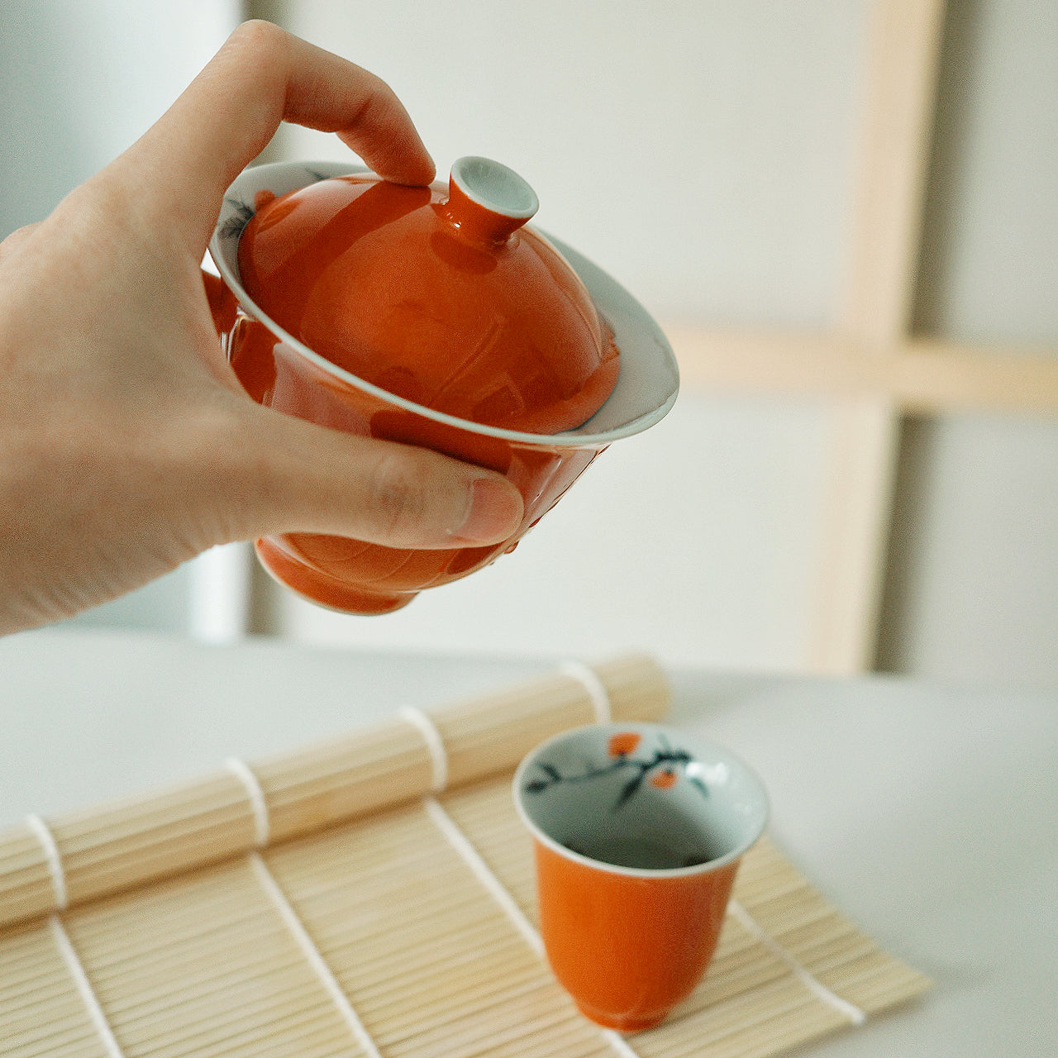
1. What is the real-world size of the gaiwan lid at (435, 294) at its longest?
3.1 inches
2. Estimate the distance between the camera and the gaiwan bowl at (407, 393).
13.1 inches
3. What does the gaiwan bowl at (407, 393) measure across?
3.7 inches
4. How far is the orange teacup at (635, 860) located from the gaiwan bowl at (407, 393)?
6.3 inches
